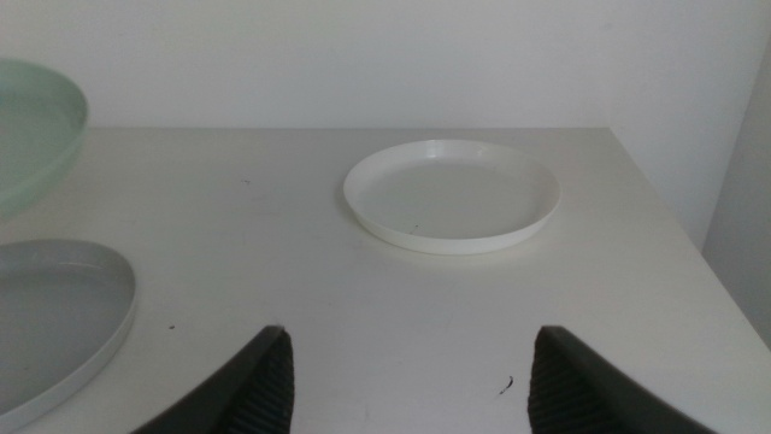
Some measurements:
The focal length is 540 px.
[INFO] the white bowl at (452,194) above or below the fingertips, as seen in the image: above
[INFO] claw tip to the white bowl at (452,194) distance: 37.6 centimeters
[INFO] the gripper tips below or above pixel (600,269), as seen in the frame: below
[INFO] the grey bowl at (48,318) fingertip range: 33.2 centimeters
